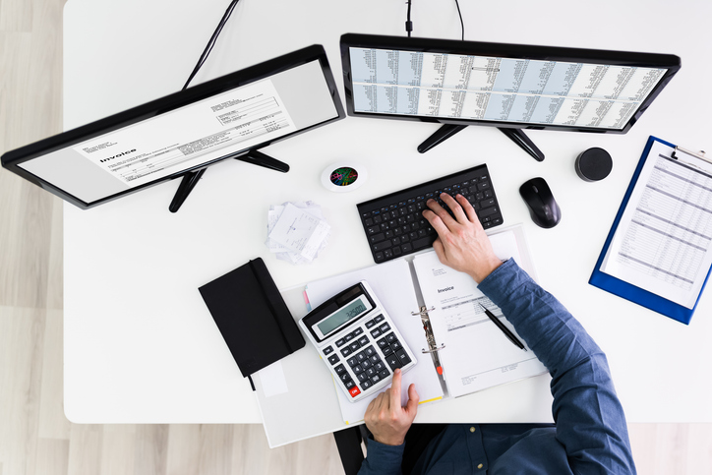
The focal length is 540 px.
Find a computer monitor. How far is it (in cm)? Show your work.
Pixel: (501, 84)
Edges: (344, 78), (660, 89)
Apparent size = √((660 - 344)² + (89 - 78)²) = 316 px
Actual size ≈ 53.8 cm
Depth = focal length × actual size / apparent size = 540 × 53.8 / 316 = 91.9 cm
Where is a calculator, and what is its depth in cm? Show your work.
Pixel: (357, 341)
Edges: (330, 298), (385, 385)
Apparent size = √((385 - 330)² + (385 - 298)²) = 103 px
Actual size ≈ 20.2 cm
Depth = focal length × actual size / apparent size = 540 × 20.2 / 103 = 105.9 cm
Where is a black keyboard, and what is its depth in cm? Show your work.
Pixel: (408, 207)
Edges: (366, 235), (492, 186)
Apparent size = √((492 - 366)² + (235 - 186)²) = 135 px
Actual size ≈ 27.6 cm
Depth = focal length × actual size / apparent size = 540 × 27.6 / 135 = 110.4 cm
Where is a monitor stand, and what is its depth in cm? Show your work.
Pixel: (506, 132)
Edges: (419, 145), (541, 150)
Apparent size = √((541 - 419)² + (150 - 145)²) = 122 px
Actual size ≈ 25.1 cm
Depth = focal length × actual size / apparent size = 540 × 25.1 / 122 = 111.1 cm
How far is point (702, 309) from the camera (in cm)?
110.6
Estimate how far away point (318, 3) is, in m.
1.15
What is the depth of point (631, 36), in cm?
113.1
